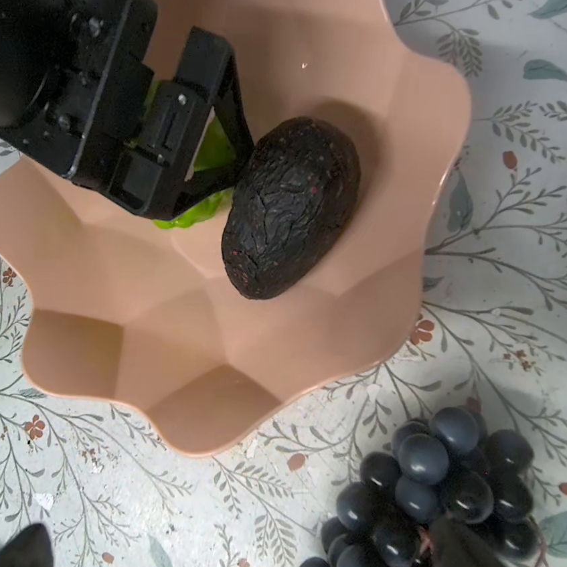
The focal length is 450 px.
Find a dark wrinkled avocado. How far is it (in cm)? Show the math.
Pixel: (290, 206)
Edges: (236, 186), (341, 236)
Span in pixels = sqrt((341 - 236)**2 + (236 - 186)**2) = 116 px
Real span ~ 5.6 cm
Depth = focal length * real span / span in pixels = 450 * 5.6 / 116 = 21.7 cm
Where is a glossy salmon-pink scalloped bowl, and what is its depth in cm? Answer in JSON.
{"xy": [183, 355], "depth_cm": 25.4}
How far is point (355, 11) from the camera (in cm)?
22.1
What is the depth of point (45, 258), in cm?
25.8
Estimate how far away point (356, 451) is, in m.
0.240
